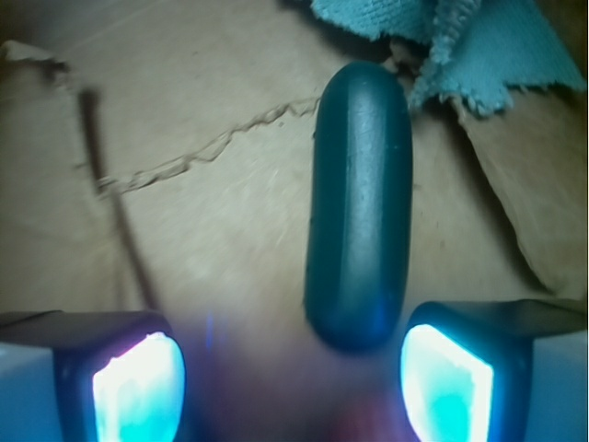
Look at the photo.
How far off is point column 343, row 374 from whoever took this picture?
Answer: 8.3 cm
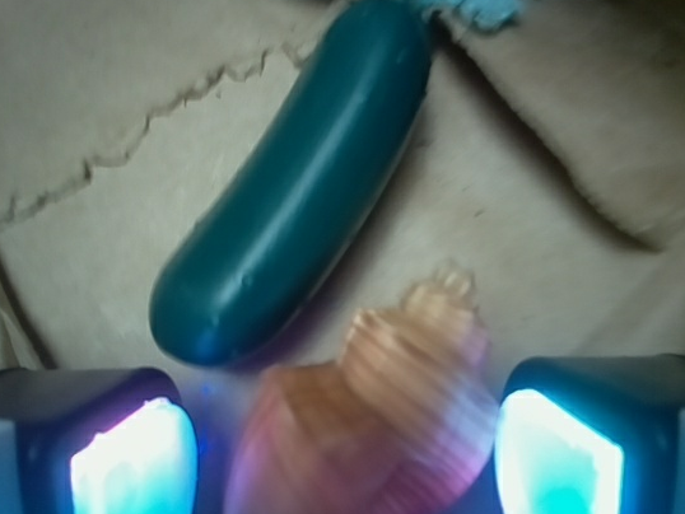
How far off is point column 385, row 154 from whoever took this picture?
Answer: 6.8 cm
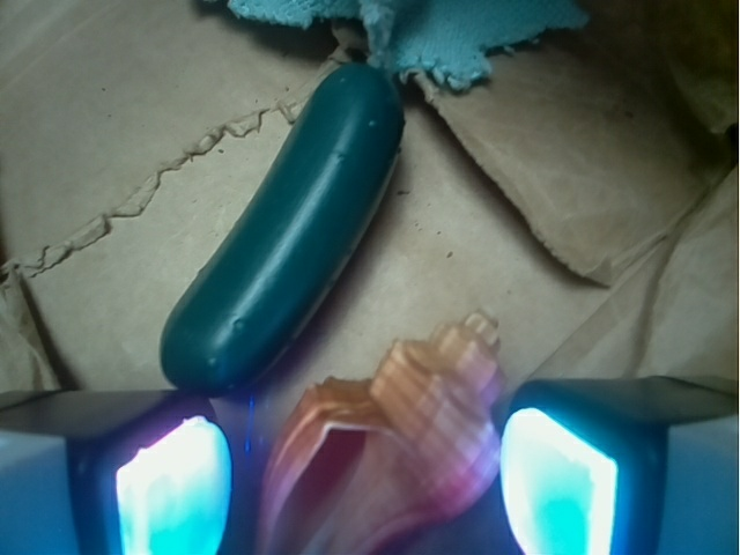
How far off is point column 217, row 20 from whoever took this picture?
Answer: 10.1 cm
